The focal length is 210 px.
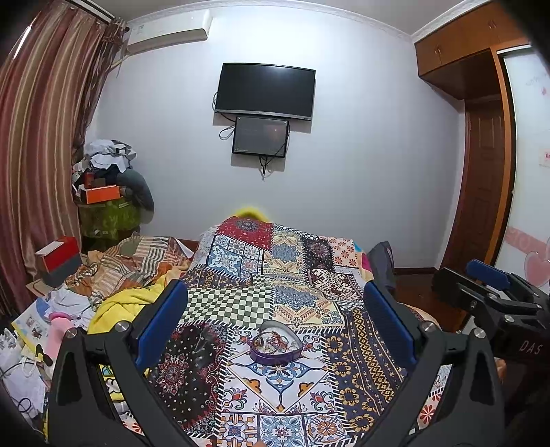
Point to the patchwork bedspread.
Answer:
[292,395]

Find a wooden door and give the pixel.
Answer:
(481, 179)

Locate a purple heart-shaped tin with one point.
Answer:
(277,347)

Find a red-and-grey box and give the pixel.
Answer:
[58,258]

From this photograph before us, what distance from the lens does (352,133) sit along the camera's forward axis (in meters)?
1.53

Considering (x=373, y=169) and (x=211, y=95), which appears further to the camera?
(x=373, y=169)

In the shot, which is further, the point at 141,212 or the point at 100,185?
the point at 141,212

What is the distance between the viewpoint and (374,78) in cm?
138.2

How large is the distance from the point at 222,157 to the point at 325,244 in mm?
1065

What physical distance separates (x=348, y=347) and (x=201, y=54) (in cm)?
209.3

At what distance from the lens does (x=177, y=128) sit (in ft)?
4.87

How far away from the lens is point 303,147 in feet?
5.13

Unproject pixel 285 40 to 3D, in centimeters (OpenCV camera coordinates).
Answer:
(7.8, -152.4, 128.9)

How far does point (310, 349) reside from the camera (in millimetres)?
388

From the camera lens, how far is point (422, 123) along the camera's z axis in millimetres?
1484

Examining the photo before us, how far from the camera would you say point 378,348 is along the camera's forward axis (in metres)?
0.37

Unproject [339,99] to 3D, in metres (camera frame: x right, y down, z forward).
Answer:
(0.517, -0.985, 1.451)

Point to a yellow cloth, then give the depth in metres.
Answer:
[117,306], 0.419 metres

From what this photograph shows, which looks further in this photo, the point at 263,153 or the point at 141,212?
the point at 141,212

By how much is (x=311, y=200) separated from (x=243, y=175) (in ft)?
1.91

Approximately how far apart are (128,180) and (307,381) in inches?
66.60

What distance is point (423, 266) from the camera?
191.6cm
